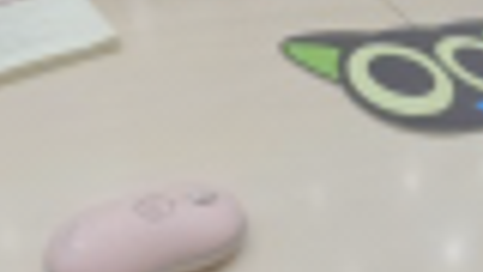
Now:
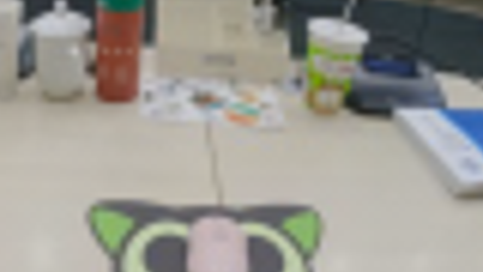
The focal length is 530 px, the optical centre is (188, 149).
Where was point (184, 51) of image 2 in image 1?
out of view
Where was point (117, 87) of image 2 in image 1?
out of view
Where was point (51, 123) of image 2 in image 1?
out of view
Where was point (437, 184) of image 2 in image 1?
out of view
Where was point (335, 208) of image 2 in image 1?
out of view
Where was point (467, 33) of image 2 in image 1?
out of view
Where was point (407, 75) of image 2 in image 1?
out of view
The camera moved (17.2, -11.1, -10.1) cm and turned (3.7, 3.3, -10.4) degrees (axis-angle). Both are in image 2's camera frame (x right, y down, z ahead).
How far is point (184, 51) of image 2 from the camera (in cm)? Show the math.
Same point in image 1: out of view, so can't triangulate
Depth by eye ~ 83.8 cm
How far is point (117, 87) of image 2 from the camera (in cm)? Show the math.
Same point in image 1: out of view, so can't triangulate
Depth by eye ~ 75.2 cm
